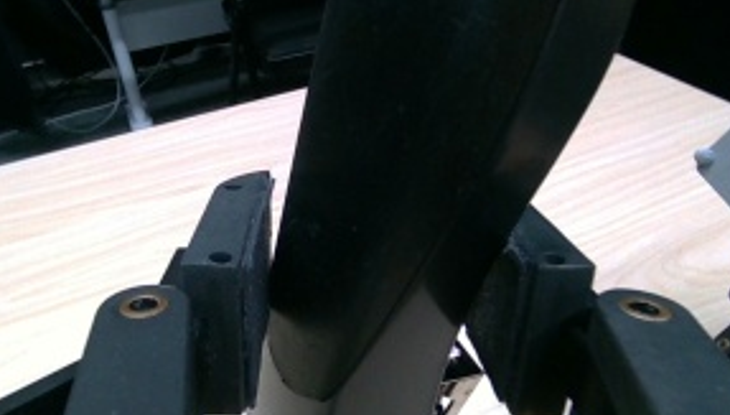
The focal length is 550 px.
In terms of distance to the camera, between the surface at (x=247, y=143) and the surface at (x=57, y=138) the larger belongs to the surface at (x=57, y=138).
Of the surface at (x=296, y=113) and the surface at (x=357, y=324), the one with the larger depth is the surface at (x=296, y=113).
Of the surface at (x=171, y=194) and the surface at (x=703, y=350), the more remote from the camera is the surface at (x=171, y=194).
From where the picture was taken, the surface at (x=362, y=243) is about 0.077 m away.
